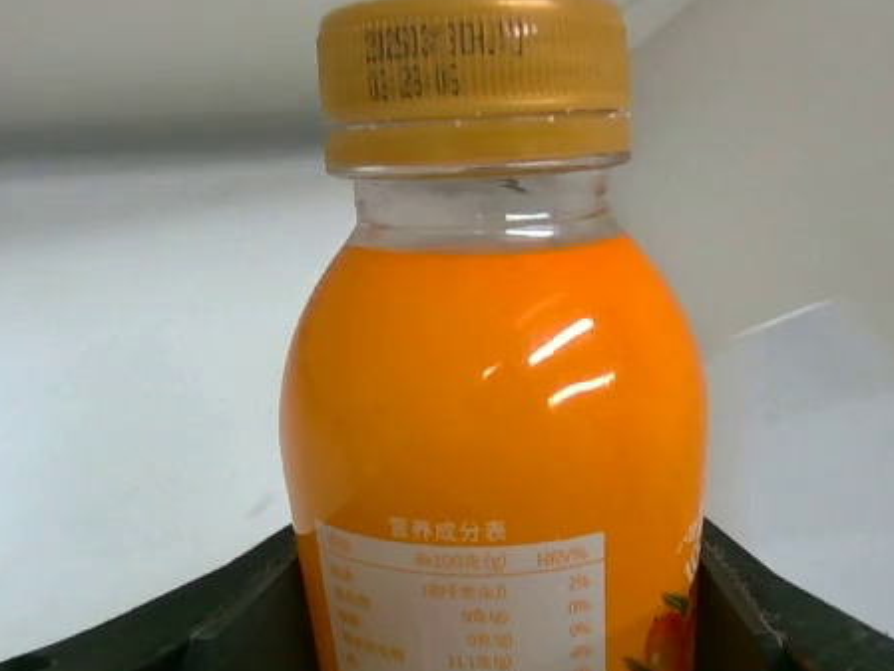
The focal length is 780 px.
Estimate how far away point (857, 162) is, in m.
0.60
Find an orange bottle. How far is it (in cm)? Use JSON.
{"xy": [494, 405], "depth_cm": 9.0}
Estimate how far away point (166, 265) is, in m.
0.48
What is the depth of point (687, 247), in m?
0.71
